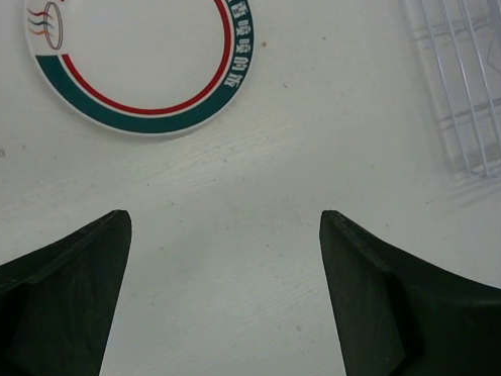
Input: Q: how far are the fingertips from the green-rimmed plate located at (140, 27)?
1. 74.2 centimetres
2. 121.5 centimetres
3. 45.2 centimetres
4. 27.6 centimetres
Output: 4
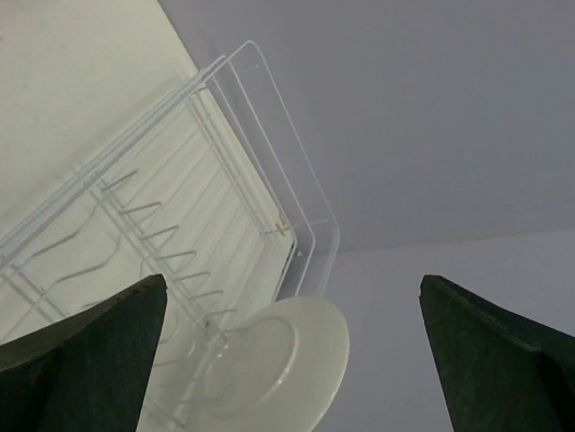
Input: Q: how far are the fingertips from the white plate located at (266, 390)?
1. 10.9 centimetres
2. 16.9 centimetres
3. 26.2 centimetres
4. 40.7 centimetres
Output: 3
